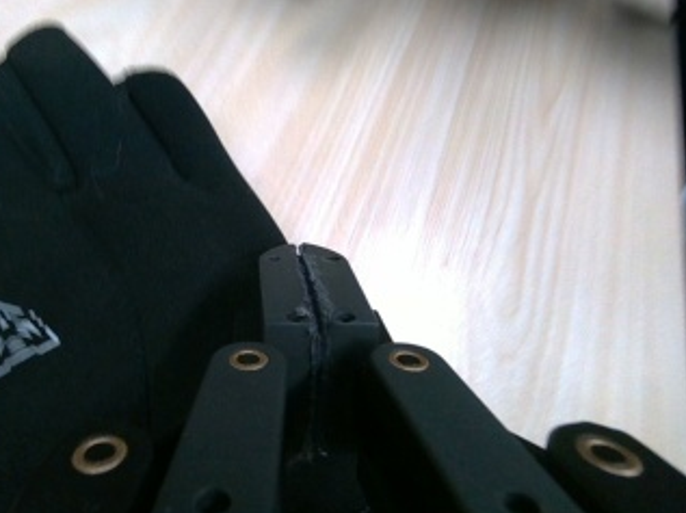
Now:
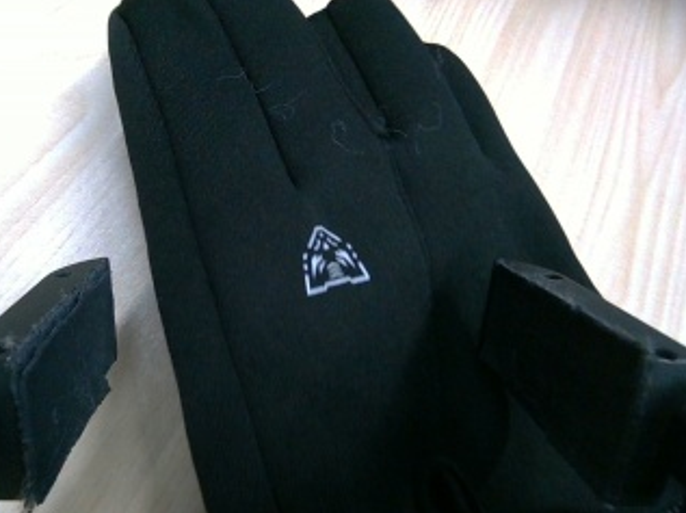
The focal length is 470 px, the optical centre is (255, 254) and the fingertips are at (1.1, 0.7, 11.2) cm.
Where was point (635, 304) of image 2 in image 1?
[525, 324]
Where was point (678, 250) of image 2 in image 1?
[563, 263]
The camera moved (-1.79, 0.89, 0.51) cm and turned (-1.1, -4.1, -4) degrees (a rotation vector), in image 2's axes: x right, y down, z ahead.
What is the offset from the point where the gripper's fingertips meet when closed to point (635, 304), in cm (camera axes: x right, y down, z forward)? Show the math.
In image 1: (525, 324)
Lens distortion: small
With the camera's turn undone = (525, 324) rotated by (1.1, 4.1, 4) degrees = (565, 338)
Parallax in x = 565 - 635 = -70 px
Pixels from centre = 565 - 255 = 310 px
Depth = (focal length * move right - pixels from centre * move ahead) / parallax = (470 * (-1.79) - 310 * 0.51) / (-70) = (-841.3 - 158.1) / (-70) = -999.4 / (-70) = 14.3 cm
Right of the camera = (x - centre x) * depth / focal length = (635 - 255) * 14.3 / 470 = 11.6 cm
Down from the camera = (y - centre y) * depth / focal length = (304 - 254) * 14.3 / 470 = 1.5 cm
Offset = (right, down, depth) - fingertips = (11.6, 1.5, 14.3) - (1.1, 0.7, 11.2) = (10.5, 0.8, 3.1) cm
Between the fingers? no
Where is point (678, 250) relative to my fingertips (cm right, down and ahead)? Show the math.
In image 1: (563, 263)
Lens distortion: small
With the camera's turn undone = (563, 263) rotated by (1.1, 4.1, 4) degrees = (612, 278)
Parallax in x = 612 - 678 = -66 px
Pixels from centre = 612 - 255 = 357 px
Depth = (focal length * move right - pixels from centre * move ahead) / parallax = (470 * (-1.79) - 357 * 0.51) / (-66) = (-841.3 - 182.07) / (-66) = -1023.37 / (-66) = 15.5 cm
Right of the camera: about 14.1 cm
Down from the camera: about -0.1 cm
Offset = (right, down, depth) - fingertips = (14.1, -0.1, 15.5) - (1.1, 0.7, 11.2) = (13.0, -0.8, 4.3) cm
Between the fingers? no
